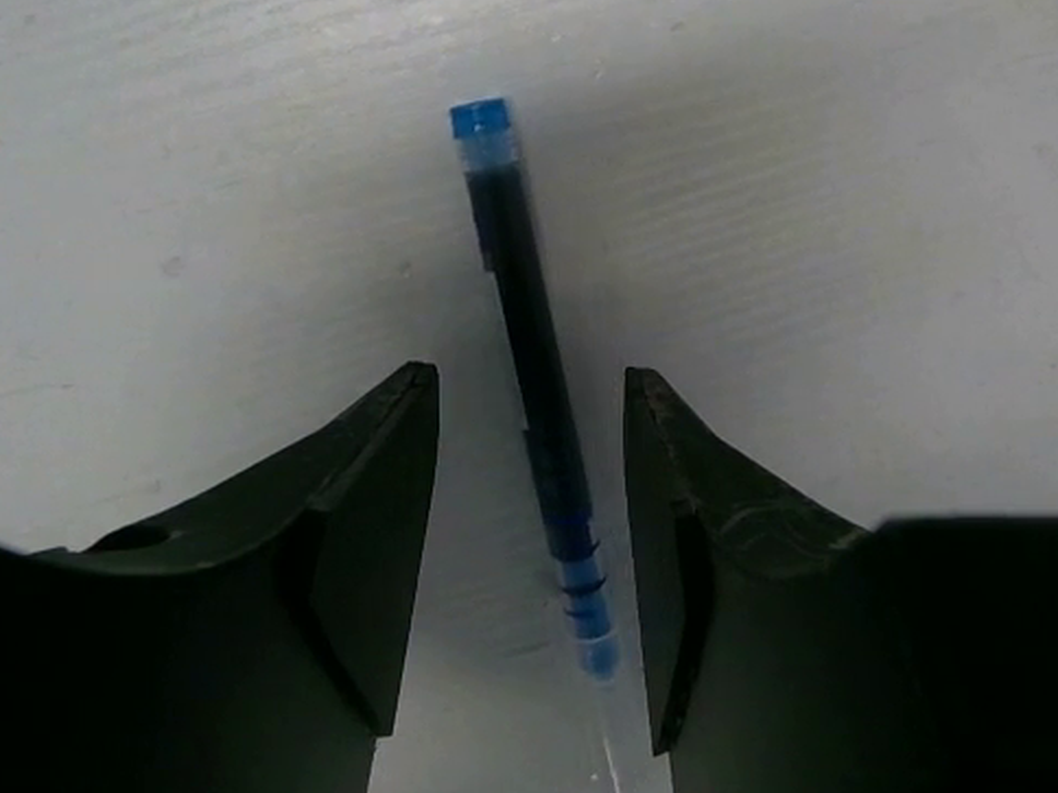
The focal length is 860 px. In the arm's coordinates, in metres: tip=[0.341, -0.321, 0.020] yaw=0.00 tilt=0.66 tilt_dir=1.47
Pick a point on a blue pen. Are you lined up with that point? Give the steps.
Blue pen: pixel (484, 136)
Spot straight below the gripper: (526, 370)
Offset right in the picture ≈ -0.006 m
Offset up in the picture ≈ 0.042 m
Picture right, in the arm's axes = (cos(yaw), sin(yaw)) = (cos(0.00), sin(0.00)) = (1.000, 0.000)
Picture up, in the arm's axes = (-sin(yaw), cos(yaw)) = (0.000, 1.000)
Move = offset right × picture right + offset up × picture up = -0.006 × (1.000, 0.000) + 0.042 × (0.000, 1.000) = (-0.006, 0.042) m
Target = tip + move = (0.341, -0.321) + (-0.006, 0.042) = (0.335, -0.279) m
Distance to move = √((-0.006)² + 0.042²) = 0.042 m
Lined up (within 0.02 m)? 0.042 ≥ 0.02, so no
